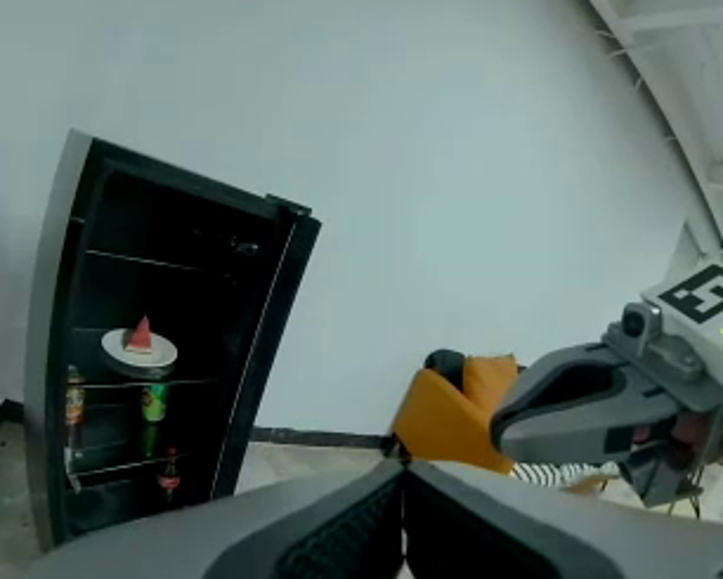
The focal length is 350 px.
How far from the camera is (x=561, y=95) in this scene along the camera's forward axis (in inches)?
58.82

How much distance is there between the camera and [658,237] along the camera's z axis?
2294mm

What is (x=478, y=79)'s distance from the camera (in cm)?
131.7

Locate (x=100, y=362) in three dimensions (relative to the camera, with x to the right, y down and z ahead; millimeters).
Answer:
(-576, 158, 702)

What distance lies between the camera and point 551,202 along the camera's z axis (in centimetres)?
170.2

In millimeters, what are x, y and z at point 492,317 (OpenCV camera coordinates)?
(699, 154, 1817)

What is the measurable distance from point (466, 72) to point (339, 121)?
0.598 metres

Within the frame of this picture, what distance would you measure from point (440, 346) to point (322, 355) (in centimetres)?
61.0

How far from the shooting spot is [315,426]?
1618 millimetres

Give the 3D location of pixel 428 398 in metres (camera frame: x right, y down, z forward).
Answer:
(0.320, 0.531, 1.665)

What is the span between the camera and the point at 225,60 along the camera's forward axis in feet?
3.248

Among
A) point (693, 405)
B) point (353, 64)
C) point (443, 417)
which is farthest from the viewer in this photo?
point (443, 417)

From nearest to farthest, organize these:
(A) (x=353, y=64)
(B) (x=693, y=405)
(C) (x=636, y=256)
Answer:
(B) (x=693, y=405), (A) (x=353, y=64), (C) (x=636, y=256)

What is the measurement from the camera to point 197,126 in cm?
103.2

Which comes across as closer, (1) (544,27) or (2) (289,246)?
(2) (289,246)

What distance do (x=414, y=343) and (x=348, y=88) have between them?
1135 mm

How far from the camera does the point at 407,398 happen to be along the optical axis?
1781 mm

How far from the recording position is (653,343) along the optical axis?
194 millimetres

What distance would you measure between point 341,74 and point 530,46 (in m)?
0.947

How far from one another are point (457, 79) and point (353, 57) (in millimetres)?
449

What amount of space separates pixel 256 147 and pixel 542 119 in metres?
1.327

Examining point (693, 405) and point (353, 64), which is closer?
point (693, 405)

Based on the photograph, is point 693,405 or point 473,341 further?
point 473,341
